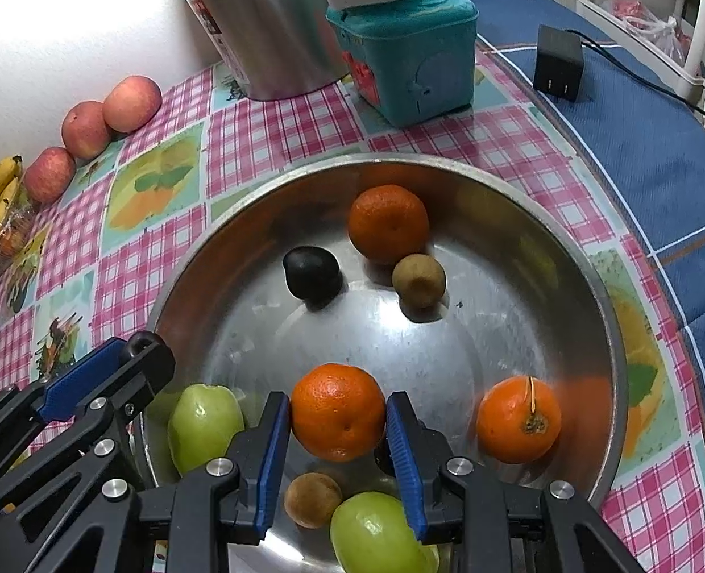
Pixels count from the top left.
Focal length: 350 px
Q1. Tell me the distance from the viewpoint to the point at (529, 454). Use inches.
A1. Depth: 4.4 in.

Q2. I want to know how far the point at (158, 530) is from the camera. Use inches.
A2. Estimated at 2.1 in.

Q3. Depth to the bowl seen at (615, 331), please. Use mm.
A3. 115 mm.

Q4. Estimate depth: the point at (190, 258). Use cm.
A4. The camera is 17.7 cm from the point at (190, 258).

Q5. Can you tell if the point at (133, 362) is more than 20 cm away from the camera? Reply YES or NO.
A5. NO

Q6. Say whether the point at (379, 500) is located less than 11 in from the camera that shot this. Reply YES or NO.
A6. YES

